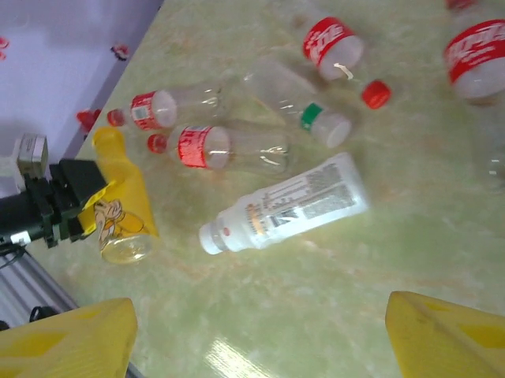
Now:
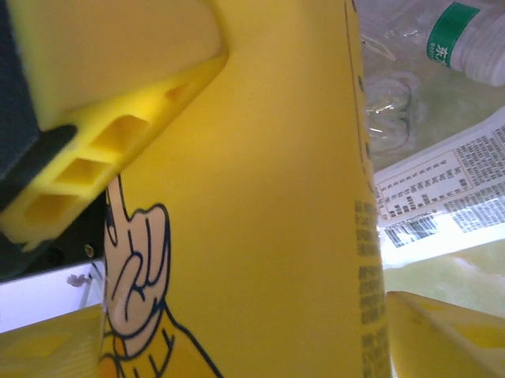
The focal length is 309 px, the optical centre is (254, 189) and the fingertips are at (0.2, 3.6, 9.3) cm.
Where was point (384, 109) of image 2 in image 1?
[275, 151]
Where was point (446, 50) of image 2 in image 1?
[308, 125]
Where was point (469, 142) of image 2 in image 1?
[313, 172]
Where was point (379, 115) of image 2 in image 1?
[272, 154]
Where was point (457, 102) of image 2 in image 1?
[314, 154]
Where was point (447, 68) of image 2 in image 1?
[309, 135]
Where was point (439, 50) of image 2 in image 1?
[305, 125]
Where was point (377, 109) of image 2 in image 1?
[271, 150]
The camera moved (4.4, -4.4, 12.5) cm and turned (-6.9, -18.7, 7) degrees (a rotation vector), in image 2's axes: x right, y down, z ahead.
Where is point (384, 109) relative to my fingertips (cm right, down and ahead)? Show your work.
Same point in image 1: (275, 151)
Lens distortion: small, but the parallax is too slight for a reliable depth
Depth by eye ≈ 26.2 cm
Right of the camera = (x − centre x) × depth ÷ focal length = (384 − 254) × 26.2 ÷ 309 = 11.0 cm
Down from the camera = (y − centre y) × depth ÷ focal length = (109 − 189) × 26.2 ÷ 309 = -6.8 cm
From the fingertips = (right, down, depth) − fingertips = (11.0, -6.8, 26.2) − (0.2, 3.6, 9.3) = (10.8, -10.4, 16.9) cm
Would closing now pinch that exact spot? no
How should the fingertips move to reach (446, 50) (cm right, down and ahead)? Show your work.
Same point in image 1: (308, 125)
Lens distortion: small
With the camera's turn undone = (308, 125) rotated by (6.9, 18.7, -7) degrees = (414, 60)
Shift in x = 414 − 446 = -32 px
Pixels from centre = 414 − 254 = 160 px
Depth = (focal length × move right − pixels from centre × move ahead) ÷ shift = (309 × 4.4 − 160 × 12.5) ÷ (-32) = (1359.6 − 2000) ÷ (-32) = -640.4 ÷ (-32) = 20.0 cm
Right of the camera ≈ 12.6 cm
Down from the camera ≈ -9.2 cm
From the fingertips = (right, down, depth) − fingertips = (12.6, -9.2, 20.0) − (0.2, 3.6, 9.3) = (12.4, -12.8, 10.7) cm
Would closing now pinch that exact spot? no
